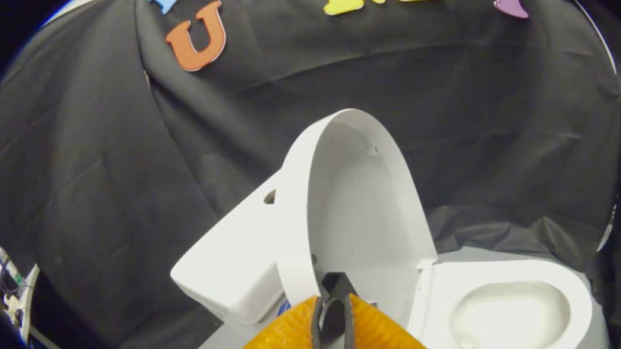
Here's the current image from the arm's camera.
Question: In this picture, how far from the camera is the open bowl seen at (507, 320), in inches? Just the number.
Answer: 10.7

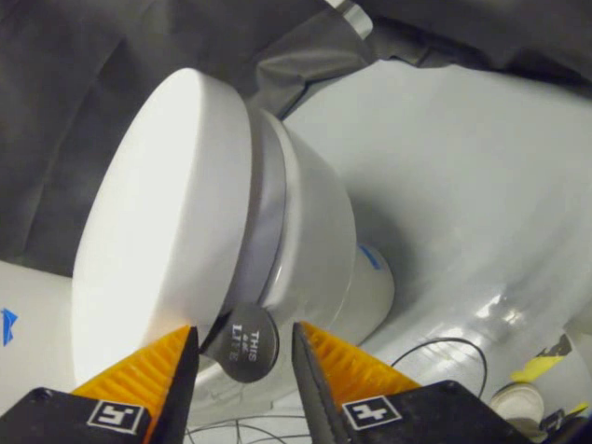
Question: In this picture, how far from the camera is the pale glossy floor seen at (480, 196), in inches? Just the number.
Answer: 17.1

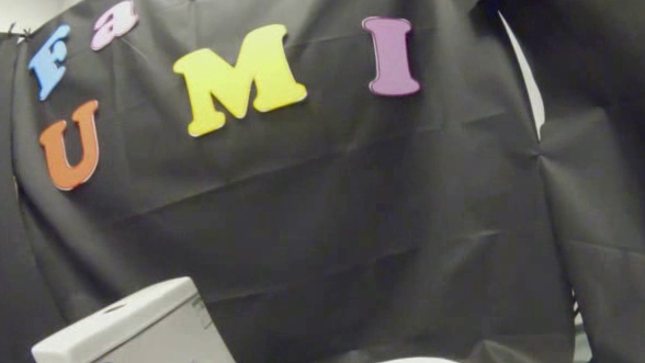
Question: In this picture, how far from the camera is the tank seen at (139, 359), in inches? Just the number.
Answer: 17.6

